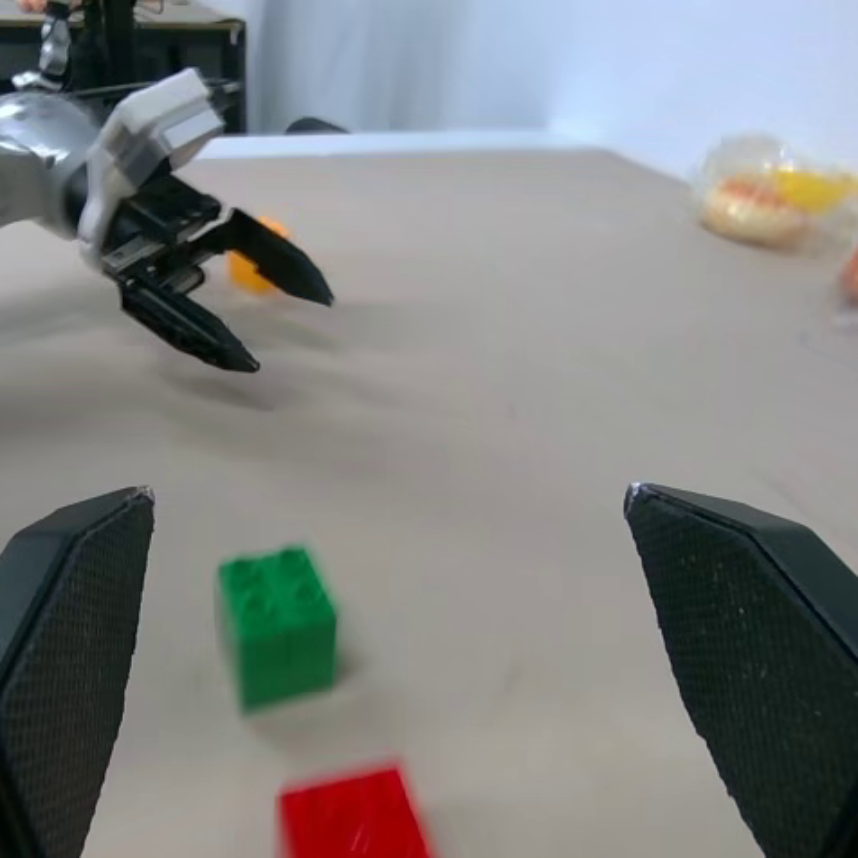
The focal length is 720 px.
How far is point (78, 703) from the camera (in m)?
0.07
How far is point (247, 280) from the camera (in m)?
0.47
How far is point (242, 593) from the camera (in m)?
0.21
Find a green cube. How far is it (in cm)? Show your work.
Pixel: (278, 611)
Opposite edges: (259, 556), (298, 695)
Span in pixels = sqrt((298 - 259)**2 + (695 - 556)**2) = 144 px
True span ~ 4.3 cm
Depth = focal length * true span / span in pixels = 720 * 4.3 / 144 = 21.5 cm
